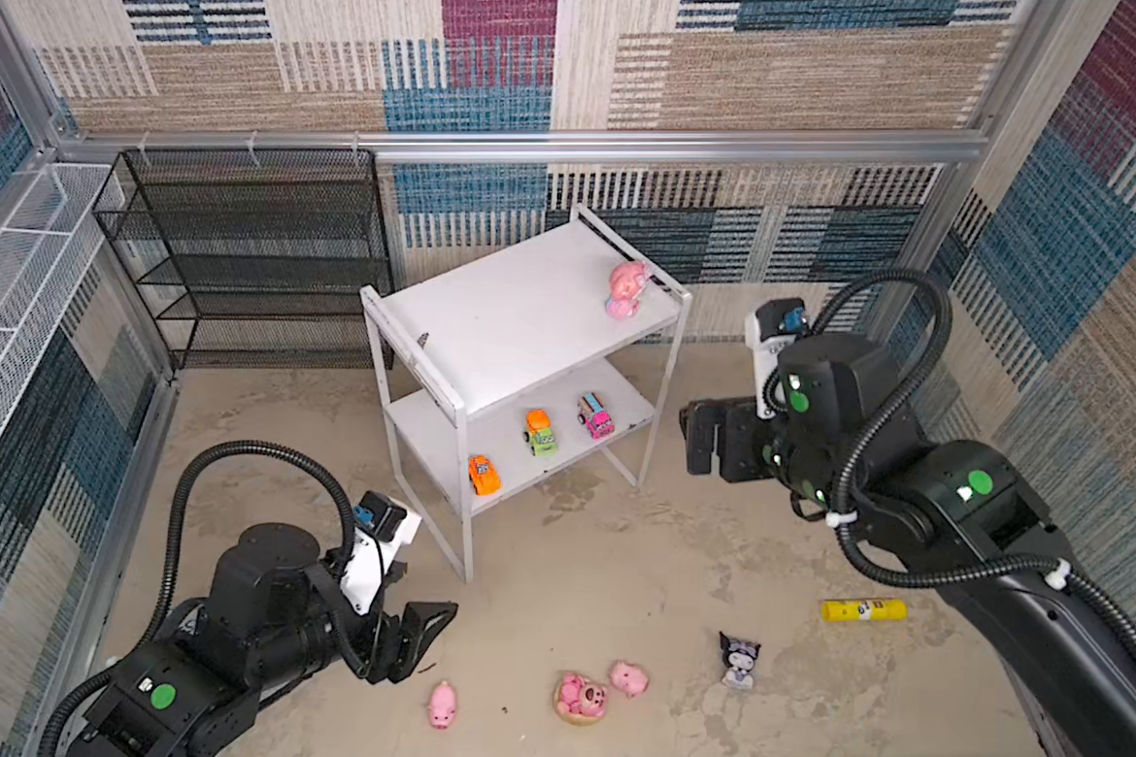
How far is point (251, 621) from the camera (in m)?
0.49
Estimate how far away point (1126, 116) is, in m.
0.76
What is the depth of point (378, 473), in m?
1.08
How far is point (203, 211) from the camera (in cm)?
105.4
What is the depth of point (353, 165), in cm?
95.3
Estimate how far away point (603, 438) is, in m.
0.91
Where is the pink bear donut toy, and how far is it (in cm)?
(580, 701), 83.7 cm
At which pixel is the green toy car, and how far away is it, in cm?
(538, 433), 88.2 cm
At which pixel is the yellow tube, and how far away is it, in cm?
(834, 611), 91.4 cm
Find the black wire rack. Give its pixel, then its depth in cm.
(240, 256), 112.0 cm
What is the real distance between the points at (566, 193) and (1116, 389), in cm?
68.4
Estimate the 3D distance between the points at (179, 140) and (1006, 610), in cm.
99.9
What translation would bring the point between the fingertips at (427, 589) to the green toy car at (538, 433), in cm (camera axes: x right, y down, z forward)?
11.6, -14.4, 19.1
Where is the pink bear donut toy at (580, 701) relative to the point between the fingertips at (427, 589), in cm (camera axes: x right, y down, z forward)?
16.1, 16.0, 14.7
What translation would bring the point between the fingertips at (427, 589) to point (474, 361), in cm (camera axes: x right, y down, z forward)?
4.2, -21.9, 6.2
